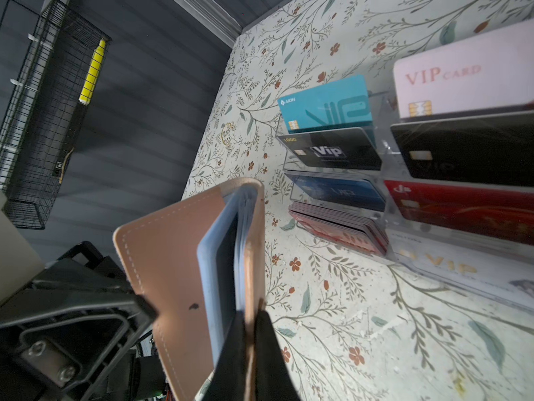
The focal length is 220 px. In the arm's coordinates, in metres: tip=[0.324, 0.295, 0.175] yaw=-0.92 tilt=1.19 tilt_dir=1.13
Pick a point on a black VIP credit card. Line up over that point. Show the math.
Black VIP credit card: at (340, 148)
Where the gripper would land: (249, 324)
Error right in the image ≈ 0.021 m
Error up in the image ≈ 0.120 m
Image right, in the arm's axes = (cos(yaw), sin(yaw)) = (cos(-0.92), sin(-0.92)) = (0.606, -0.796)
Image up, in the arm's axes = (-sin(yaw), cos(yaw)) = (0.796, 0.606)
Move = error right * image right + error up * image up = 0.021 * (0.606, -0.796) + 0.120 * (0.796, 0.606) = (0.108, 0.056) m
Target = tip + move = (0.324, 0.295) + (0.108, 0.056) = (0.432, 0.351) m
Length of the move = sqrt(0.108^2 + 0.056^2) = 0.122 m
Already lined up (within 0.02 m)? 0.122 >= 0.02, so no
